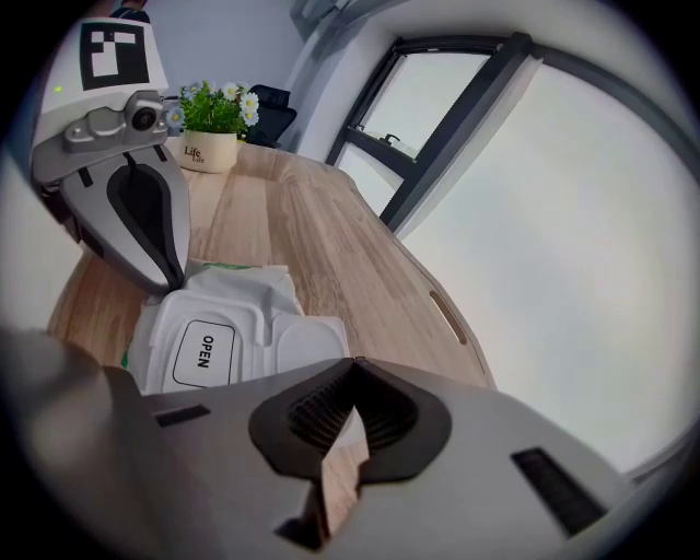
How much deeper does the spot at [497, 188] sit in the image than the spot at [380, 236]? about 9.0 cm
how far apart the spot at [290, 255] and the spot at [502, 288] about 66.0 cm
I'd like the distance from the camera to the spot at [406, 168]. about 66.7 cm
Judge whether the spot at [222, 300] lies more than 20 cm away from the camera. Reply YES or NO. NO
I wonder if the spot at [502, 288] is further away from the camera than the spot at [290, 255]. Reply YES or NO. YES
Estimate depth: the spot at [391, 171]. about 76.6 cm
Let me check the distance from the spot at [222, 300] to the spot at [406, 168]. about 84.2 cm
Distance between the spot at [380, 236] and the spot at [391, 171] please about 63.4 cm
